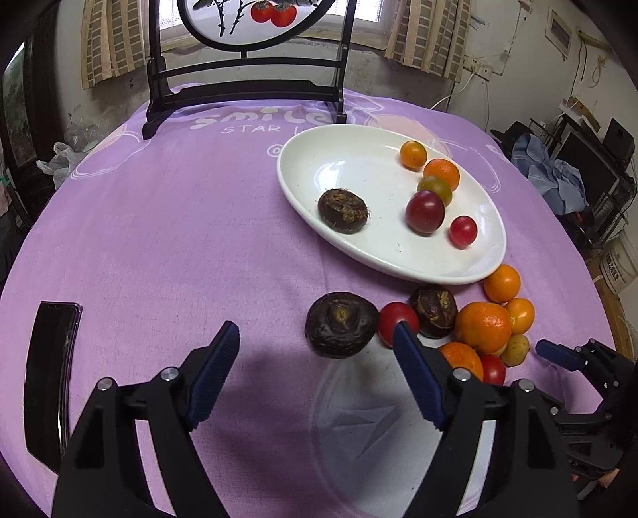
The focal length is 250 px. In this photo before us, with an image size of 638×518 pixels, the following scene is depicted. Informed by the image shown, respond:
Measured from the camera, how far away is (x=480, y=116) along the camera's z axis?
903 millimetres

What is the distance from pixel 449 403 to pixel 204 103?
0.514 m

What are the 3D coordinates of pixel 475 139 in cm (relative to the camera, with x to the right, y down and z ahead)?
(36.7, -28.3, 42.1)

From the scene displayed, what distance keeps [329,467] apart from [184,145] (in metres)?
0.390

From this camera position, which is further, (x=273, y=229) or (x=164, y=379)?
(x=273, y=229)

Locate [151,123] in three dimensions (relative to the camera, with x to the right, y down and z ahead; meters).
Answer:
(-0.293, -0.249, 0.312)

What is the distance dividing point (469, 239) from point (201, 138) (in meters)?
0.361

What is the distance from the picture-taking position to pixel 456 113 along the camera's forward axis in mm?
911

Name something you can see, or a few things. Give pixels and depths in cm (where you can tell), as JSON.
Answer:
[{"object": "black phone", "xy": [52, 379]}, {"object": "green tomato", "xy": [436, 189]}, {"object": "white oval plate", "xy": [359, 159], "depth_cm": 28.6}, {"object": "dark chestnut", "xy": [341, 325], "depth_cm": 14.4}, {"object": "red cherry tomato", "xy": [463, 231], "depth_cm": 20.3}, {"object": "dark red fruit", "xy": [425, 211], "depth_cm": 19.9}]

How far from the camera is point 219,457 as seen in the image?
10.3 centimetres

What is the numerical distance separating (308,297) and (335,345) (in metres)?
0.047

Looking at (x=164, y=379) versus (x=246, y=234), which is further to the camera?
(x=246, y=234)

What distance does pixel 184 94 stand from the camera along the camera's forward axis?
331 millimetres

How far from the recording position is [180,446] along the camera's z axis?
4.2cm

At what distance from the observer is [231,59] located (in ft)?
0.985

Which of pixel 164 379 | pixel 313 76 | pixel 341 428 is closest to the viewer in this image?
pixel 164 379

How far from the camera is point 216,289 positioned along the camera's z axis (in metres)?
0.169

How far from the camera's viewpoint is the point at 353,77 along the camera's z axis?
2.706ft
